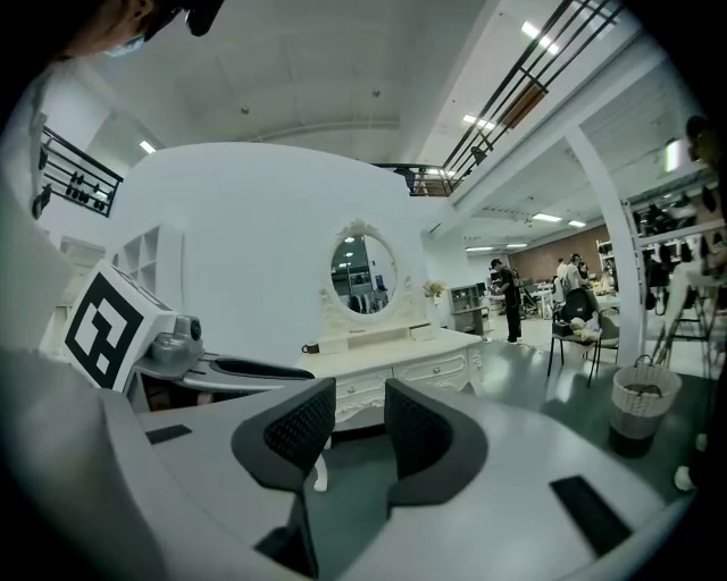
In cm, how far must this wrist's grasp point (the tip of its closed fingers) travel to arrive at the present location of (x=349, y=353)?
85.4

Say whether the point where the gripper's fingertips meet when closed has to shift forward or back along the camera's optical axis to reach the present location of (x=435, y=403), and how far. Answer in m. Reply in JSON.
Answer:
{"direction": "back", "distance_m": 0.039}

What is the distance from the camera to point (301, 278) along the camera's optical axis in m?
1.043

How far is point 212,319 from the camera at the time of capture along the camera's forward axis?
2.773 ft

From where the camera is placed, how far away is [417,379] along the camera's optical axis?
28.55 inches

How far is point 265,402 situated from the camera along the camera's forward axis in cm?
6.8

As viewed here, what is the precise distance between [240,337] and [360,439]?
106.4cm

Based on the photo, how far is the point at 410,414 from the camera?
75mm

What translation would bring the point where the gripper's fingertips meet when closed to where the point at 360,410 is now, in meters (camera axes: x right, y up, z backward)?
(0.006, -0.459, -0.568)

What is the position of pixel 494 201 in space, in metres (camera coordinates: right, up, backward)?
(2.615, 1.833, -2.600)

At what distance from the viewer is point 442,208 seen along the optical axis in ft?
9.497

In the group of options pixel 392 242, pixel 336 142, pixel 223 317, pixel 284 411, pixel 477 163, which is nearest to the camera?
pixel 284 411

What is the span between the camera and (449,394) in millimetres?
75

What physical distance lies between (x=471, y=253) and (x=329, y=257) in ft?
16.871

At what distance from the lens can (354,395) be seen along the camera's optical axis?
2.226 feet

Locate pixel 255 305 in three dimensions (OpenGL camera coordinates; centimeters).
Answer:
(-64.4, -6.7, -94.3)

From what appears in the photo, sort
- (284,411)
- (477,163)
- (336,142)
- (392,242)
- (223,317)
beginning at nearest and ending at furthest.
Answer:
1. (284,411)
2. (223,317)
3. (392,242)
4. (477,163)
5. (336,142)

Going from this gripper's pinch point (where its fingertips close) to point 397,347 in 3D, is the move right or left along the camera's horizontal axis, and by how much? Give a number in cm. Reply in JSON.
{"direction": "right", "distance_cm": 19.9}

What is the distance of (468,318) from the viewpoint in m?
3.881

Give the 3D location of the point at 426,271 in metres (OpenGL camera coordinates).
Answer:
(0.484, 0.171, -1.210)

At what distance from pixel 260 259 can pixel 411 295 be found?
102.0cm

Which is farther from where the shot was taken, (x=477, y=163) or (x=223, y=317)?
(x=477, y=163)

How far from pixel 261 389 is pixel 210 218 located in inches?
53.59

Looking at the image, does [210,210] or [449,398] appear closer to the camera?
[449,398]

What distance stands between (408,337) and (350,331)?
36.9cm

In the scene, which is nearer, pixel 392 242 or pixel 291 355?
pixel 291 355

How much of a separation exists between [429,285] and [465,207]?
260.1 cm
